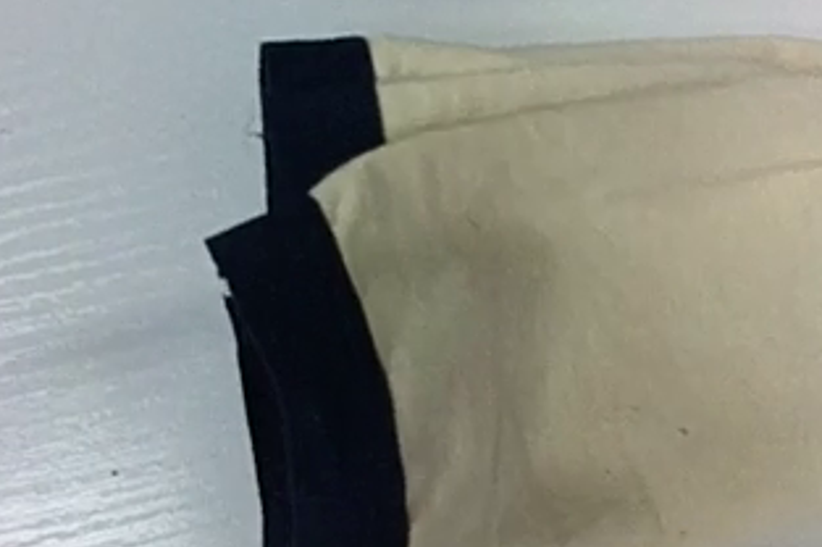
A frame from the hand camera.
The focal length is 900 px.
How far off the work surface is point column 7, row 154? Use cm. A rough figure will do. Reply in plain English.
It's 0 centimetres up.
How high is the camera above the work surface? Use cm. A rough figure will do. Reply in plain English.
It's 13 centimetres up.
